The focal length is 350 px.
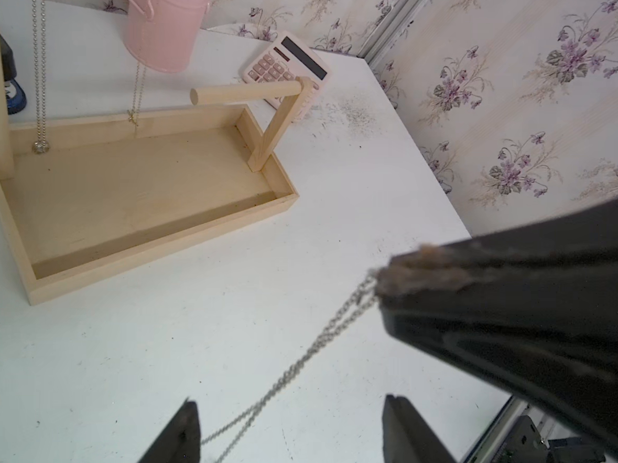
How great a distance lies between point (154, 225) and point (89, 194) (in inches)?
2.75

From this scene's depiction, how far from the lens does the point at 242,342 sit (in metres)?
0.378

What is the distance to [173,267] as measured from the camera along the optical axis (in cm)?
37.2

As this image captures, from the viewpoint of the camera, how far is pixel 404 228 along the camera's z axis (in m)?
0.627

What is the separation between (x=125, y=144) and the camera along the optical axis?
1.316 feet

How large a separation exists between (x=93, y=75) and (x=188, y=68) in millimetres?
137

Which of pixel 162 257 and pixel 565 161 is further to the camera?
pixel 565 161

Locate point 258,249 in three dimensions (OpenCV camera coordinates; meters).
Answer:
(-0.064, 0.020, 0.442)

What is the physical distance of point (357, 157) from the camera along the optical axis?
64.7 centimetres

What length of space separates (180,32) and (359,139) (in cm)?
36.0

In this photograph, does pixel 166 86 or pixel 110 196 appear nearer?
pixel 110 196

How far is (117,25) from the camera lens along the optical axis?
475 millimetres

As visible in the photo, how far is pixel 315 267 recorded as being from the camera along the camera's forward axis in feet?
1.569

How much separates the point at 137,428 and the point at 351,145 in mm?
518

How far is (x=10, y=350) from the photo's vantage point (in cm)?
27.3

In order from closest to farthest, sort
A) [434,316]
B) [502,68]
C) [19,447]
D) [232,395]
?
[434,316], [19,447], [232,395], [502,68]

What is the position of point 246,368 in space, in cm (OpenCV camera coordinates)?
(-6.6, 13.2, 36.9)

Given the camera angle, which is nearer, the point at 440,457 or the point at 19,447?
the point at 440,457

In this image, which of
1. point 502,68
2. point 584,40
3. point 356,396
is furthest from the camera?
point 502,68

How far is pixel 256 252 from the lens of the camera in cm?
43.7

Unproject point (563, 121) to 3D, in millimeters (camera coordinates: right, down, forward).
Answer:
(460, -189, 647)

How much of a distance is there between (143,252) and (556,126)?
72.0 centimetres

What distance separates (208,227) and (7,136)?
183 millimetres
